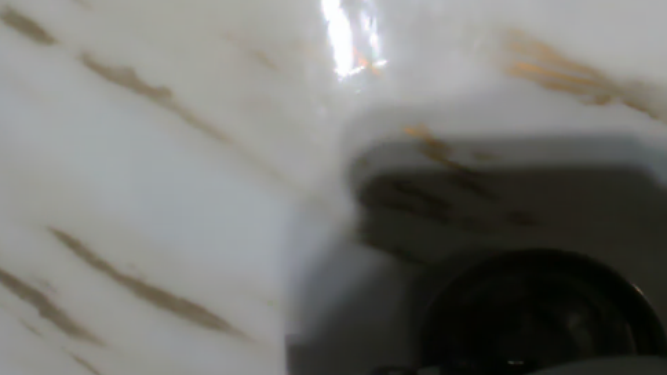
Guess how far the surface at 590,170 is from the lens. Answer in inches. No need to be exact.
about 8 in
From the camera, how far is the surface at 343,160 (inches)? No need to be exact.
about 8 in
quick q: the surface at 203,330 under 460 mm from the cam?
yes
